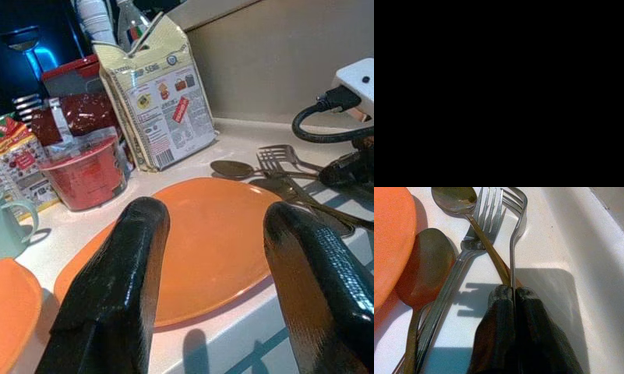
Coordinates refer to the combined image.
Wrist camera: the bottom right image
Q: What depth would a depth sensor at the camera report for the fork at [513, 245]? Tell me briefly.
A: Maybe 12.0 cm.
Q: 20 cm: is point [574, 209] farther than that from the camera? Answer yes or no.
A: no
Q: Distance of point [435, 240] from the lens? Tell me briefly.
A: 11.6 cm, roughly.
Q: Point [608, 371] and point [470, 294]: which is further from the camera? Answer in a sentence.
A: Point [470, 294] is more distant.
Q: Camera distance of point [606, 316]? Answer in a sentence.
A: It's roughly 9.3 cm from the lens.
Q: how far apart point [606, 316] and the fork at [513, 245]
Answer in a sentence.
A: That's roughly 7.3 cm.
